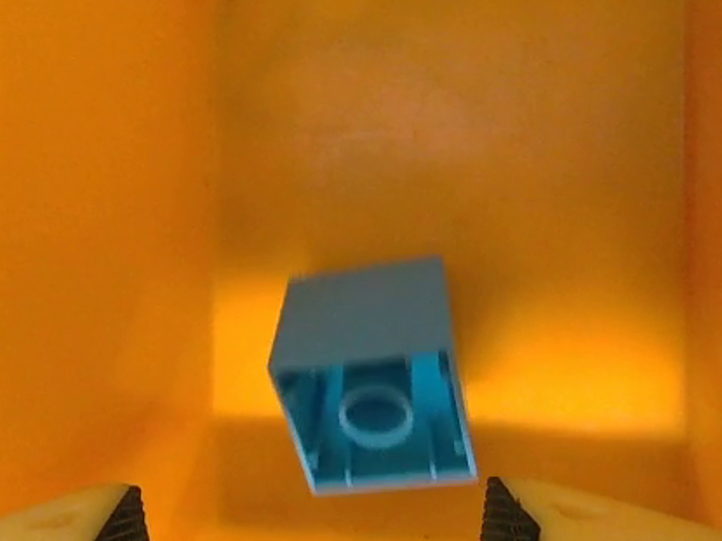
From the camera's point of view, is the yellow-orange plastic bin @ (x=56, y=185) or the small blue studded plastic brick @ (x=371, y=378) farther away?
a. the yellow-orange plastic bin b. the small blue studded plastic brick

b. the small blue studded plastic brick

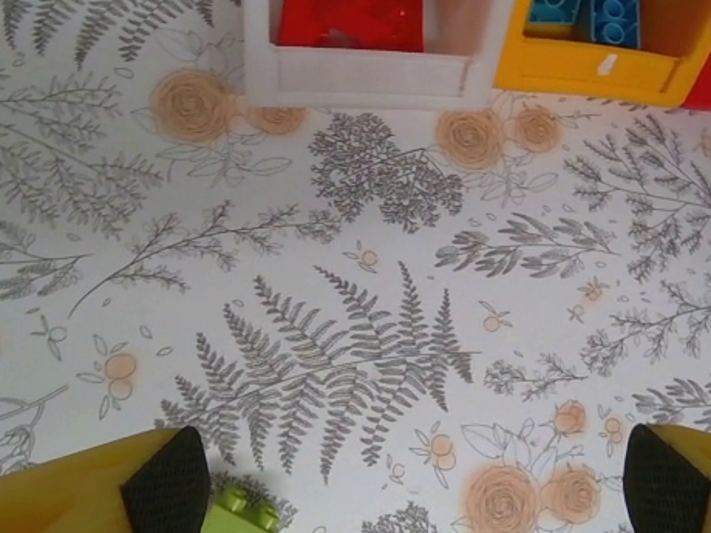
From the camera's point of view, is the surface at (x=623, y=444) or the loose lime green brick @ (x=240, y=529) farther away?
a. the loose lime green brick @ (x=240, y=529) b. the surface at (x=623, y=444)

b. the surface at (x=623, y=444)

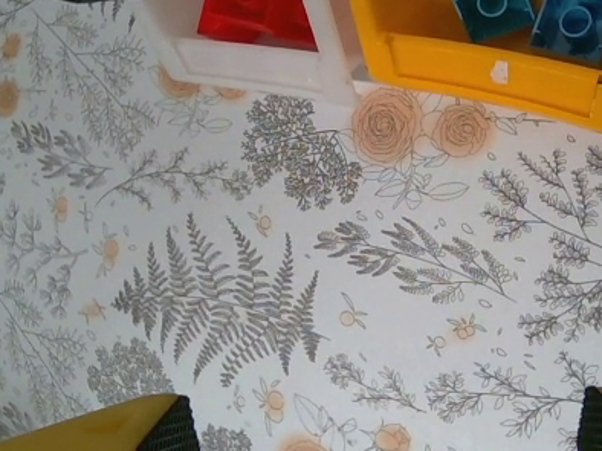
From the camera's point of view, is the yellow-orange bin @ (x=498, y=71) or the surface at (x=162, y=6) farther away?
a. the yellow-orange bin @ (x=498, y=71) b. the surface at (x=162, y=6)

b. the surface at (x=162, y=6)

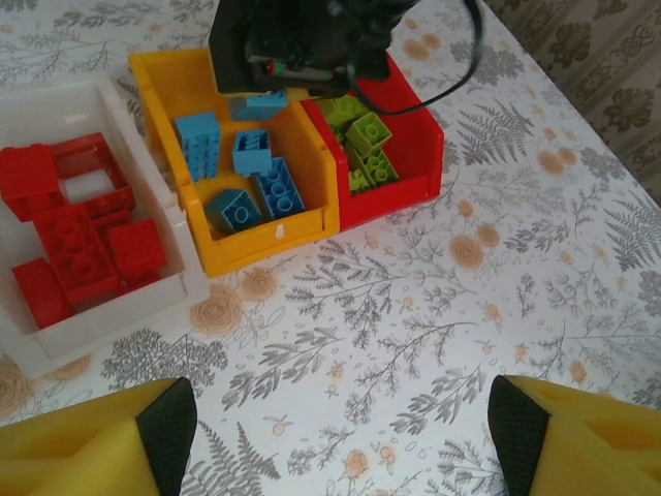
From the camera's point of view, is the red bin @ (x=413, y=155) or the yellow-orange bin @ (x=170, y=88) farther away?
a. the red bin b. the yellow-orange bin

a. the red bin

